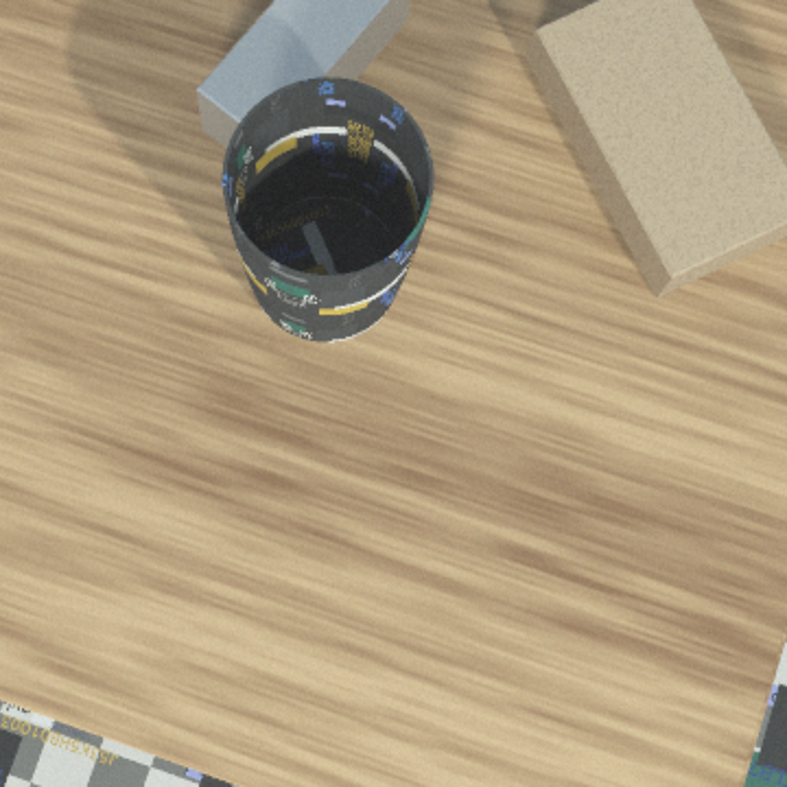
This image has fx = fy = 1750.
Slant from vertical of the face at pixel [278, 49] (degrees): 90
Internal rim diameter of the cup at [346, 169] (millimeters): 56
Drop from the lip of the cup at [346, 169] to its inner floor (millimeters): 90
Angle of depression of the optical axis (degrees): 78
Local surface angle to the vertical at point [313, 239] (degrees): 90
